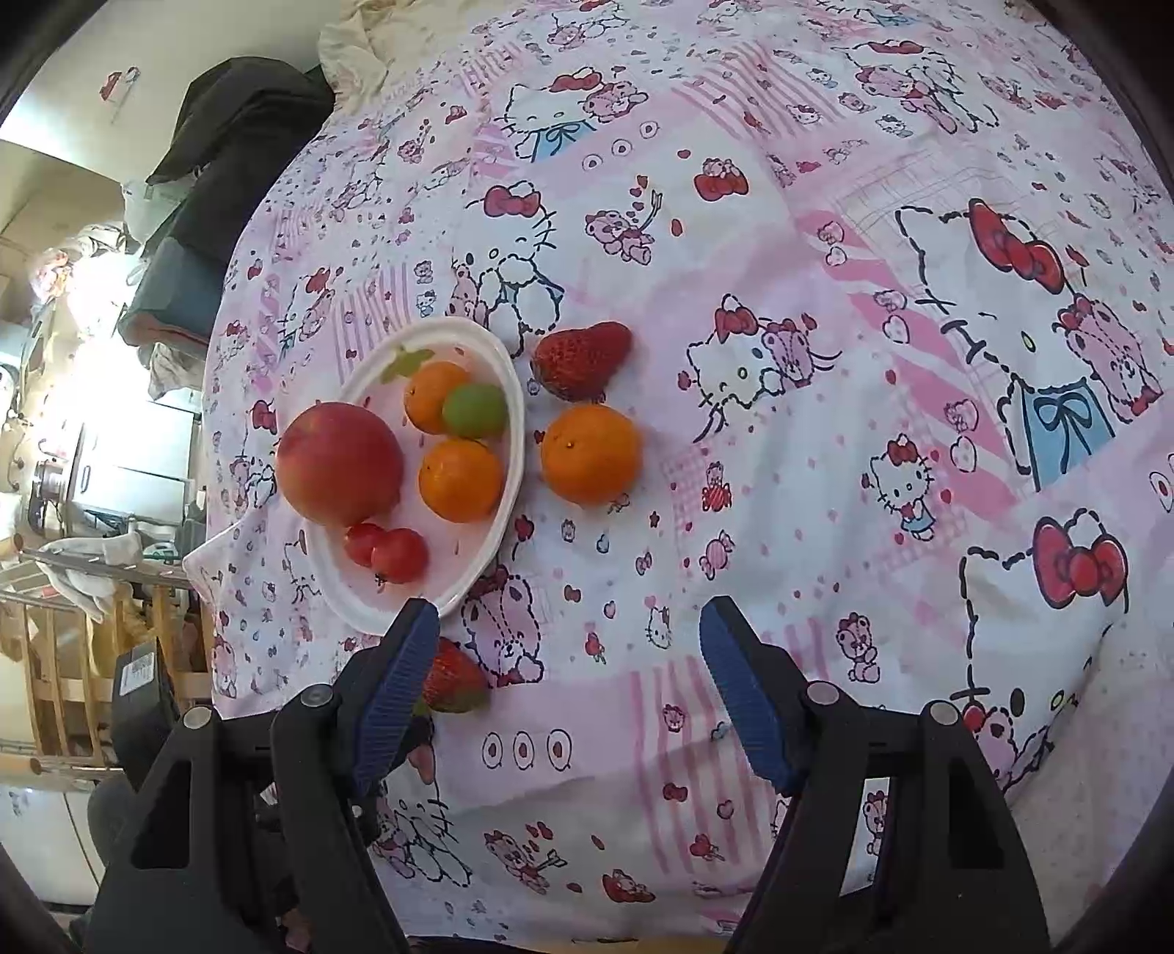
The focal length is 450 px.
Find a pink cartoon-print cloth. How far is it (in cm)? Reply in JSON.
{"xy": [878, 240], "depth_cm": 14.4}
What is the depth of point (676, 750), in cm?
14.9
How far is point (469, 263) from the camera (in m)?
0.257
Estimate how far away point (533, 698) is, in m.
0.190
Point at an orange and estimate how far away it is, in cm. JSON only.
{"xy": [588, 448], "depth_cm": 17.9}
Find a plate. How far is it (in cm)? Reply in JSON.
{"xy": [462, 544], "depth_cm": 24.6}
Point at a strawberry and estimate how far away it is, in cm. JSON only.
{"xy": [572, 362], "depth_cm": 19.9}
